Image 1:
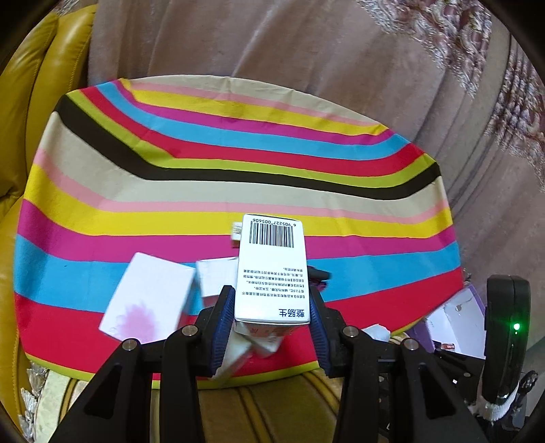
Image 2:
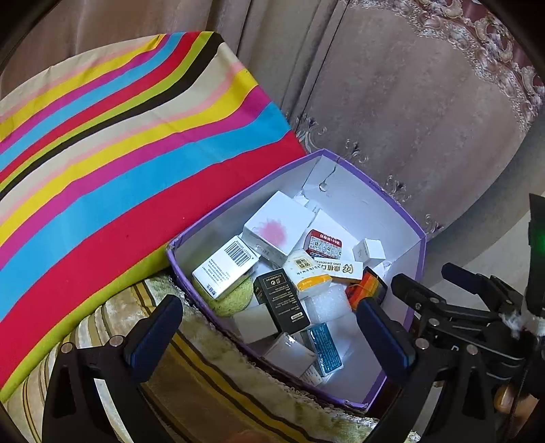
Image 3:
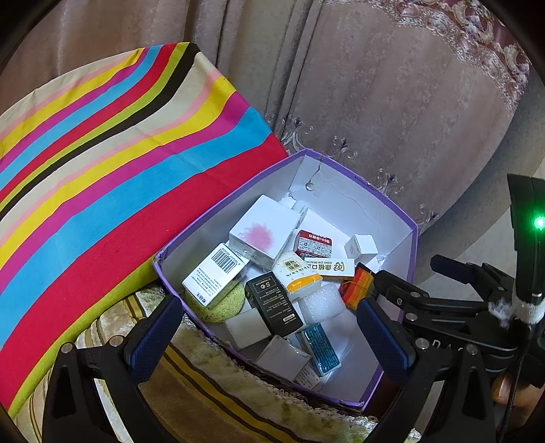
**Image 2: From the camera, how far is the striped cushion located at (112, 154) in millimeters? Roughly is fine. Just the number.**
223

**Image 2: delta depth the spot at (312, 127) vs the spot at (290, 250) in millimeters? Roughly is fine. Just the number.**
605

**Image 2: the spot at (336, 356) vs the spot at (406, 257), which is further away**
spot at (406, 257)

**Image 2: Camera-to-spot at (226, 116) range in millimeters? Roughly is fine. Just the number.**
332

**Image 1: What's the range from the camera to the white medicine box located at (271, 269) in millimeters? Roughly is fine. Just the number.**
111

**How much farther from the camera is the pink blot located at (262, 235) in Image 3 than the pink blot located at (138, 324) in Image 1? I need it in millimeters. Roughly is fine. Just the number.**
134

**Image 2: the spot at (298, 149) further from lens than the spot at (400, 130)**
no

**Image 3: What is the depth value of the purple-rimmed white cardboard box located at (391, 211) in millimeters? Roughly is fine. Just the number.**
319

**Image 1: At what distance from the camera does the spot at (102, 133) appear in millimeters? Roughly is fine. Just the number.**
233

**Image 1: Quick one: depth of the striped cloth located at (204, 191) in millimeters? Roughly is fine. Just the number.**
325

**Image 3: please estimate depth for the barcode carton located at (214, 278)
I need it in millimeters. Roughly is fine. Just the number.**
225

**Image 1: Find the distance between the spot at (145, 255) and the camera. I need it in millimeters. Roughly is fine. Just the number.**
178

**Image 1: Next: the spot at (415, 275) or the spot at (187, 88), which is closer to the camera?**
spot at (415, 275)

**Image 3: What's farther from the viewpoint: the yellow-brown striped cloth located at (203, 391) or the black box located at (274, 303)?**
black box

